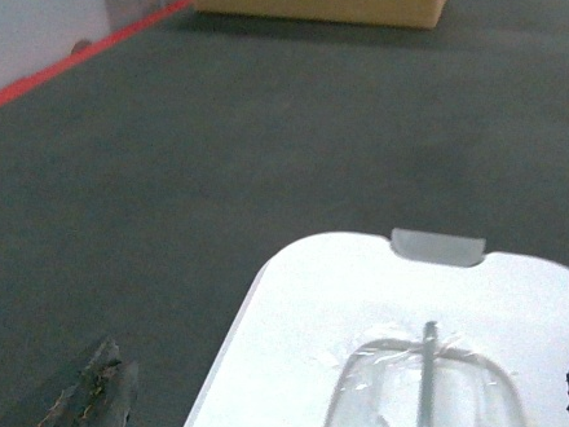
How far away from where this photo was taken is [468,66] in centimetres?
75.5

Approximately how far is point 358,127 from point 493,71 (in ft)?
0.908

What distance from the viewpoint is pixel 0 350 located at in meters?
0.331

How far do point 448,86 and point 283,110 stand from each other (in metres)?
0.231

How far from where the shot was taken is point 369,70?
75.1 cm

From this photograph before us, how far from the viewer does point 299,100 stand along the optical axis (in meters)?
0.664

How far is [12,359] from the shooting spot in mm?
324

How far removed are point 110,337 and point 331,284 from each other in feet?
0.487

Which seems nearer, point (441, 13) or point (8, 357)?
point (8, 357)

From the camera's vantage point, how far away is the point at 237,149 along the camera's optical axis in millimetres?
555

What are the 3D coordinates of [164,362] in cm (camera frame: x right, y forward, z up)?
(-7.4, 31.8, -9.2)

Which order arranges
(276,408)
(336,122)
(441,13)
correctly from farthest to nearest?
(441,13)
(336,122)
(276,408)

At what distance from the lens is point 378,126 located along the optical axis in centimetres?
59.5

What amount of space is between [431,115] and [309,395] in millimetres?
432

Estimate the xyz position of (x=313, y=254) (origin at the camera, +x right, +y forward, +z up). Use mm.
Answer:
(20, 373, -29)

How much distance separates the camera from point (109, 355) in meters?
0.092

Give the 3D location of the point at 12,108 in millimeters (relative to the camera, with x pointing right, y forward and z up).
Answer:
(-341, 668, 132)

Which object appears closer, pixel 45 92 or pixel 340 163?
pixel 340 163

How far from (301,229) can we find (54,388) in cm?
35.4

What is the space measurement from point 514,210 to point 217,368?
295 mm

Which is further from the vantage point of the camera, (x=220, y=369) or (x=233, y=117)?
(x=233, y=117)

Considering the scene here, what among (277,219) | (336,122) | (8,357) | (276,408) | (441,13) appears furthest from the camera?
(441,13)

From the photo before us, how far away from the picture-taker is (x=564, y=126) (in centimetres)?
58.4
